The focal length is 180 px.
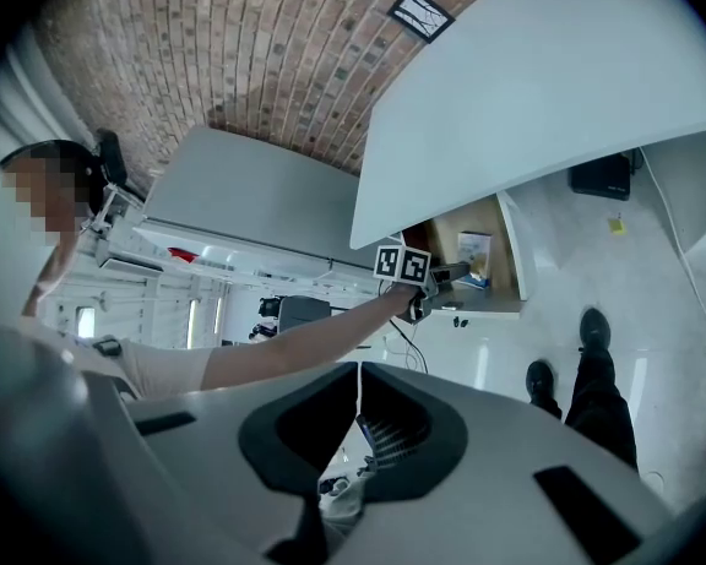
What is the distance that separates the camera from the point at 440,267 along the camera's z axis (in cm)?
34.5

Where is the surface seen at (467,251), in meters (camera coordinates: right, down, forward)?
(0.291, -0.077, 0.419)

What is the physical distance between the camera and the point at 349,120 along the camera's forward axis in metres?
0.627

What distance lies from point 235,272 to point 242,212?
23.69 inches

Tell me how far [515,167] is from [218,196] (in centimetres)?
88.4

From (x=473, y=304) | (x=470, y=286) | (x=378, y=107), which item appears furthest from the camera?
(x=378, y=107)

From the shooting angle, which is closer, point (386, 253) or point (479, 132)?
point (479, 132)

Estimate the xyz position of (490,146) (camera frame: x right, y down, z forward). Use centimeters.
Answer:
(16.1, -16.0, 15.4)

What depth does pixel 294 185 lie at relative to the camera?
0.760 meters

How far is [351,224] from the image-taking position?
2.867ft

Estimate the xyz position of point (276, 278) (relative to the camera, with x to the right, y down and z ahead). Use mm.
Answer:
(-519, -23, 1210)

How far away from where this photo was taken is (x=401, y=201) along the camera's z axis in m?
0.306

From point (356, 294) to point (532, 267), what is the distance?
49.74 inches

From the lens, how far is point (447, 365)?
891 mm

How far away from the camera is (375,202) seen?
15.67 inches

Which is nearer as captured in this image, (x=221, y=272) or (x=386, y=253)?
(x=386, y=253)

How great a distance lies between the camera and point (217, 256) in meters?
0.778

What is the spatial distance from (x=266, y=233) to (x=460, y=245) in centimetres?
68.9

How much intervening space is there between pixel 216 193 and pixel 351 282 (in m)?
0.798

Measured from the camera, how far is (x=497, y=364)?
0.657 metres

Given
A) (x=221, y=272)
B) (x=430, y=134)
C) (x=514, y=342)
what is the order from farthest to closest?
(x=221, y=272)
(x=514, y=342)
(x=430, y=134)

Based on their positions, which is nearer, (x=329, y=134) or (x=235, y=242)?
(x=235, y=242)

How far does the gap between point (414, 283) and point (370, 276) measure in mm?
582
